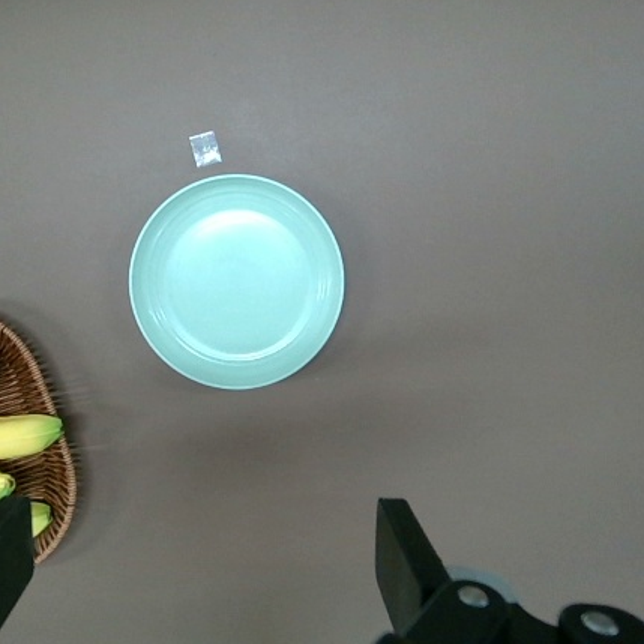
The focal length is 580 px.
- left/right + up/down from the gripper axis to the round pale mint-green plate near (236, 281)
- Right: 0.3 centimetres, then up: 3.7 centimetres.
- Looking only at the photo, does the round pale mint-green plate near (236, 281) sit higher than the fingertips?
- Yes.
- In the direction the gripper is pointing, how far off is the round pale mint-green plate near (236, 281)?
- 38.8 centimetres.
